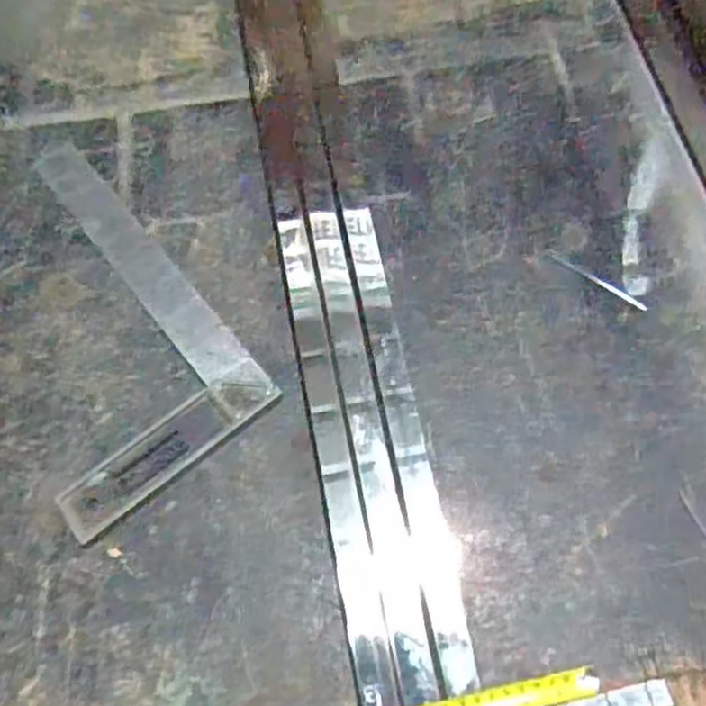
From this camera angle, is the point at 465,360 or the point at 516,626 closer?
the point at 516,626

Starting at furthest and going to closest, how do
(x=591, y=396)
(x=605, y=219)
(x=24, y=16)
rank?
1. (x=24, y=16)
2. (x=605, y=219)
3. (x=591, y=396)

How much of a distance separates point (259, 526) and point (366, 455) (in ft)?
0.325

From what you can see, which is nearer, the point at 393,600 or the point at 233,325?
the point at 393,600

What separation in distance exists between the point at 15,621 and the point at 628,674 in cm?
43.9

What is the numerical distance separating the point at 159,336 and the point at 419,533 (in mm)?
275

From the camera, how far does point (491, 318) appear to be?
0.614 m

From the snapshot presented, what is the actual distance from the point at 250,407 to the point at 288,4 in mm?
435

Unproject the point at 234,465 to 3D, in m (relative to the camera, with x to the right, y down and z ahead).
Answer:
(-0.093, 0.088, 0.564)

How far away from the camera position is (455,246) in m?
0.642

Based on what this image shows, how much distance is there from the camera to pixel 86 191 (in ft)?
2.236

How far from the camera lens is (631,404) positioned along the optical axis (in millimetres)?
582

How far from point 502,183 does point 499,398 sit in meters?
0.211

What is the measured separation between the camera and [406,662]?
48.2 cm

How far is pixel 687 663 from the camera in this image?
50.0cm

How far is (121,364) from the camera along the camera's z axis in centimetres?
60.6

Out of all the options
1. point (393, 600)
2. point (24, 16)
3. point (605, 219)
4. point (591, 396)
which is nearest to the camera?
point (393, 600)

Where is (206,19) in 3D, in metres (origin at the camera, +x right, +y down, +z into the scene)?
(-0.155, -0.353, 0.763)

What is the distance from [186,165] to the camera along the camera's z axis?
0.691m

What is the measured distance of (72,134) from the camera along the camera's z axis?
70.7cm

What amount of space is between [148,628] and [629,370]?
0.424 metres

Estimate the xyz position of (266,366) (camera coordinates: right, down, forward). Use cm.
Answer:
(-7.1, 1.1, 59.0)

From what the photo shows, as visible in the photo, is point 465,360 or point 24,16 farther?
point 24,16
